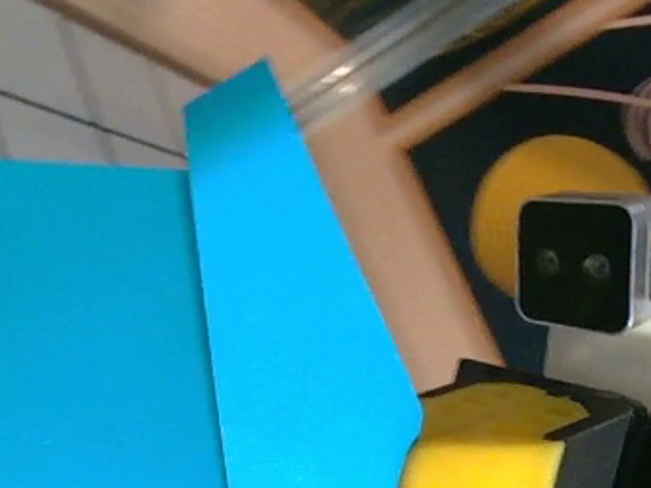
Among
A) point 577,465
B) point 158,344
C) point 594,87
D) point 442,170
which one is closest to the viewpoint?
point 158,344

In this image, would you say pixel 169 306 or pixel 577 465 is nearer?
pixel 169 306

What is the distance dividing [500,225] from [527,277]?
559 mm

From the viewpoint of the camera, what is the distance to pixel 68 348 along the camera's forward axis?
0.160m

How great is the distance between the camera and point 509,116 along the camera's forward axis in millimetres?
814

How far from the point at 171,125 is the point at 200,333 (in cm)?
52.9

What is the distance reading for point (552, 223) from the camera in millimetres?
244

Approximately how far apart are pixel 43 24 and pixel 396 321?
17.59 inches

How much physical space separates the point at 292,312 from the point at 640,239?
0.397ft

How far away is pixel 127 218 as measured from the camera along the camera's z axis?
6.38 inches

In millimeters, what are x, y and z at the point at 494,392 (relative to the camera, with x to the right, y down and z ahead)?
(50, 44, 220)

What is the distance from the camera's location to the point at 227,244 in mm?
158

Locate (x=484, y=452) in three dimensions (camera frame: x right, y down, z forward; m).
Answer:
(0.039, 0.050, 0.178)

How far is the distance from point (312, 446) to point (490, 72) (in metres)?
0.725

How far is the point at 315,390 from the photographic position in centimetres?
16.5

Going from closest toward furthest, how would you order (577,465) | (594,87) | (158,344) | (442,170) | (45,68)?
(158,344)
(577,465)
(45,68)
(594,87)
(442,170)

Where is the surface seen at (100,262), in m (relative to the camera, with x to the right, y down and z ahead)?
(-0.046, 0.004, 0.161)

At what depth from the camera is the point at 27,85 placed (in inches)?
20.68

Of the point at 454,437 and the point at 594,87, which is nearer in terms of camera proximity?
the point at 454,437

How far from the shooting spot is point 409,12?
83.7cm

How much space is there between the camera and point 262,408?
16.2cm

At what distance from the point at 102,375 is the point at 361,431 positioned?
0.058m

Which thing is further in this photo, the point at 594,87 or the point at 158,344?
the point at 594,87
